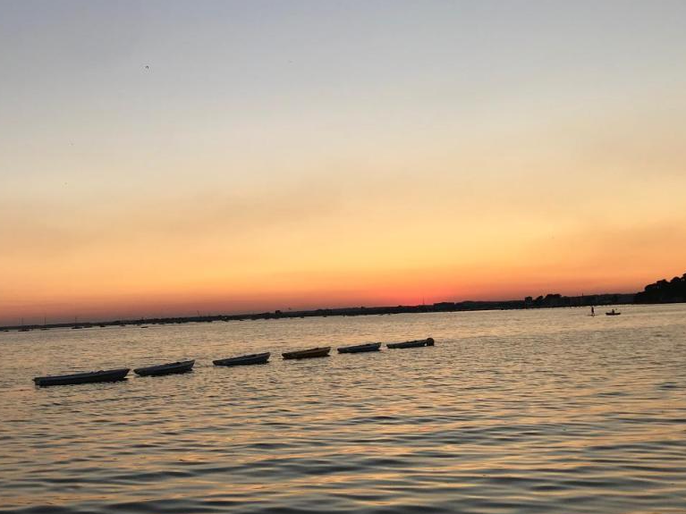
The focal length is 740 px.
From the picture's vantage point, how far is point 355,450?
25866 mm

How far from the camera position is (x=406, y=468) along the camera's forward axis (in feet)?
72.7

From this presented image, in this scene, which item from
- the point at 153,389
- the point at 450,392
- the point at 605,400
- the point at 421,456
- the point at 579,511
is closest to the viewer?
the point at 579,511

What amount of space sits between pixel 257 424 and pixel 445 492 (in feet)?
56.5

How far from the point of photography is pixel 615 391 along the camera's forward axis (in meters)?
42.3

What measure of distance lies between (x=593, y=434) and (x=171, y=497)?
52.4 ft

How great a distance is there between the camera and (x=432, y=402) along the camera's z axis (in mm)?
40525

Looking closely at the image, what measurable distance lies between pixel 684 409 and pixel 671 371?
68.7ft

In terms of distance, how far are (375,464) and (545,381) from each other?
100 ft

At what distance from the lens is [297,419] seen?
3566cm

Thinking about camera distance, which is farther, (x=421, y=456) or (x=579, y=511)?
(x=421, y=456)

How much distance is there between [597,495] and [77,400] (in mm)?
39911

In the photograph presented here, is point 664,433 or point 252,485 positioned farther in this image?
point 664,433

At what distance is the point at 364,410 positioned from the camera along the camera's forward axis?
125 feet

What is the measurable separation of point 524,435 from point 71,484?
53.1 ft

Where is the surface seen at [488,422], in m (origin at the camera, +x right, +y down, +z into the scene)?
(6.13, 7.07, 31.99)

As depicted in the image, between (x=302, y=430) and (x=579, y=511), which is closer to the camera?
(x=579, y=511)

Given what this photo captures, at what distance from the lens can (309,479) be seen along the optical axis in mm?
21088

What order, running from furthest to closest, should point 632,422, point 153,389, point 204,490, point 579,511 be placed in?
point 153,389
point 632,422
point 204,490
point 579,511

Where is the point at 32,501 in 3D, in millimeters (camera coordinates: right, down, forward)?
(-8343, 6590, 19007)

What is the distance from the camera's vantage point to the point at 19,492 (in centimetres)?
2029

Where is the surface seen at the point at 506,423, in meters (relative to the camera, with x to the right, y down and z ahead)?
(6.77, 6.99, 31.54)

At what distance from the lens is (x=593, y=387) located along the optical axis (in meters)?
44.9
